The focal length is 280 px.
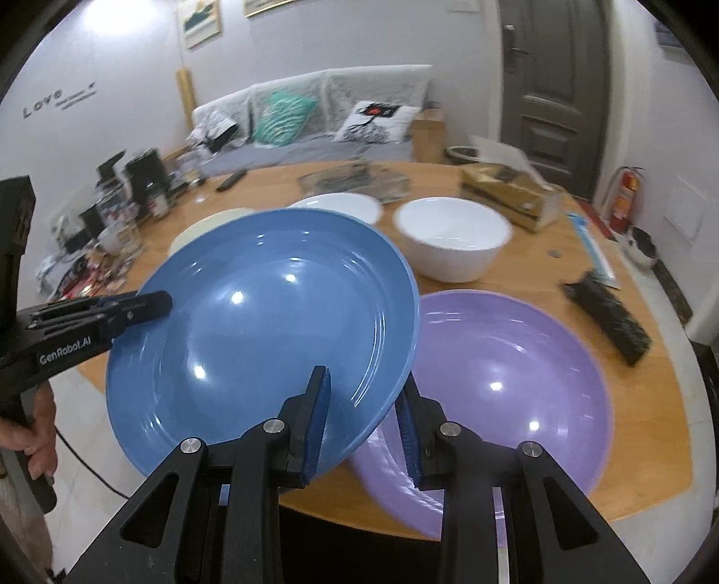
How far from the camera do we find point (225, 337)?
0.165 meters

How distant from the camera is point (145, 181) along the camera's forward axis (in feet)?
1.796

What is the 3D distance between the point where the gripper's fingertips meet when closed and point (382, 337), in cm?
2.5

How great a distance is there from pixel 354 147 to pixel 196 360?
1348mm

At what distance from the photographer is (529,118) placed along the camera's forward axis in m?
1.313

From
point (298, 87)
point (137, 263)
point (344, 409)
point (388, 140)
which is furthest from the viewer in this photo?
point (298, 87)

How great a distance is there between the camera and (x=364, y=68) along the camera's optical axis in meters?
1.194

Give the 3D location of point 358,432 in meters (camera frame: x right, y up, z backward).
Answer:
(0.000, -0.048, -0.097)

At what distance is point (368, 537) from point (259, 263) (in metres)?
0.203

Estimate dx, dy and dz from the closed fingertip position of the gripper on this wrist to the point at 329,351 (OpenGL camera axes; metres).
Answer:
(-0.017, 0.012, -0.019)

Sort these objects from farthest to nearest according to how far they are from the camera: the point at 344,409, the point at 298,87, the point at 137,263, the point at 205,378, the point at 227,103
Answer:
the point at 227,103 > the point at 298,87 > the point at 137,263 > the point at 205,378 > the point at 344,409

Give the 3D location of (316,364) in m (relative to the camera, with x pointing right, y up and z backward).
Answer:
(-0.022, -0.031, -0.145)

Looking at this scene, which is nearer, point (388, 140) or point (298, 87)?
point (388, 140)

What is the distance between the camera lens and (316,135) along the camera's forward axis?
4.898 feet

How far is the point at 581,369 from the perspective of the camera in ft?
0.532

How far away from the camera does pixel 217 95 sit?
5.018 ft

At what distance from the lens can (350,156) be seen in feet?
3.702

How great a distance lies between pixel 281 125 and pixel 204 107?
0.886 metres

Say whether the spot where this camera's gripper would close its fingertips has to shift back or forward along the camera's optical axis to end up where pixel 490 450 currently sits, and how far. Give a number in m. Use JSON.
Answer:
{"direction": "back", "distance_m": 0.061}

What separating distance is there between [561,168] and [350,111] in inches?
62.16

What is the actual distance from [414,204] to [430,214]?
0.080 ft

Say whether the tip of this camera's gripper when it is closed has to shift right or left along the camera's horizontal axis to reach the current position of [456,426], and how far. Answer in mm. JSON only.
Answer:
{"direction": "right", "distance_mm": 29}

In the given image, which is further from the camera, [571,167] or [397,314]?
[571,167]

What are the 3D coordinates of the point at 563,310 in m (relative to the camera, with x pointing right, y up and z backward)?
(0.224, -0.005, -0.242)

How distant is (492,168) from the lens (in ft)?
1.217

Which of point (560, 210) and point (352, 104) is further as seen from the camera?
point (352, 104)

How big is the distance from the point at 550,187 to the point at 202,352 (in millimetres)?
475
